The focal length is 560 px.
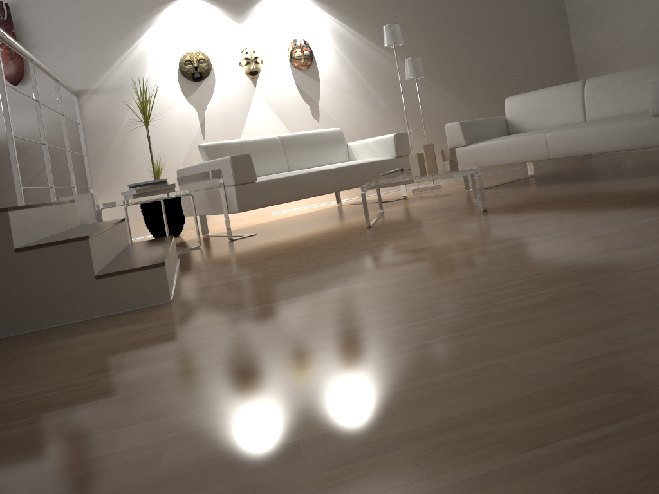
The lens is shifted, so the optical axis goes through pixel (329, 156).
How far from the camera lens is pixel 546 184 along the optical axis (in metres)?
4.17

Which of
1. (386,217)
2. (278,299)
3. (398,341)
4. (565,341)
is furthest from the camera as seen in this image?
(386,217)

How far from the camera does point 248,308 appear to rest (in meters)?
1.81

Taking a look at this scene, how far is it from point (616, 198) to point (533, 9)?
4289 mm

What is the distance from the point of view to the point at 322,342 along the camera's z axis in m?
1.34

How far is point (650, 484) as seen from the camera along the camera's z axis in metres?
0.64

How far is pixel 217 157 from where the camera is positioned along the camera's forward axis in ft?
14.6

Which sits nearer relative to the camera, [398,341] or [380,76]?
[398,341]

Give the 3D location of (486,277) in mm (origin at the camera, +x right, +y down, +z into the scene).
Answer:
(473, 365, 1702)

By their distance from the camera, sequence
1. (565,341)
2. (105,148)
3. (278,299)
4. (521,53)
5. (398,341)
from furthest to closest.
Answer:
(521,53), (105,148), (278,299), (398,341), (565,341)

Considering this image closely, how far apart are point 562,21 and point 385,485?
22.4ft

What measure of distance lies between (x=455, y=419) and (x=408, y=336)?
423mm

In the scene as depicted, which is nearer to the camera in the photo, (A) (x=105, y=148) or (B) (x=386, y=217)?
(B) (x=386, y=217)

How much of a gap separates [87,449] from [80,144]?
15.9 feet

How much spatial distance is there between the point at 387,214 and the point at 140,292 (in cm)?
212

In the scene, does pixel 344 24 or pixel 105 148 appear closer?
pixel 105 148

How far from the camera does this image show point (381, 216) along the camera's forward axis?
3.85 metres

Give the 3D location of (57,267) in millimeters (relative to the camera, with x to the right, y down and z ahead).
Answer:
(-989, 402, 2050)

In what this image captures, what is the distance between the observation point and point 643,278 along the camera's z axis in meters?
1.42

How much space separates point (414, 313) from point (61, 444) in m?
0.83

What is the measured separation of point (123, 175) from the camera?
17.8 ft

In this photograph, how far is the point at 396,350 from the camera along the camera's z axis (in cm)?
121

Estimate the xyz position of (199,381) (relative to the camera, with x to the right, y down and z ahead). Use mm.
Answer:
(-281, 485, 1214)
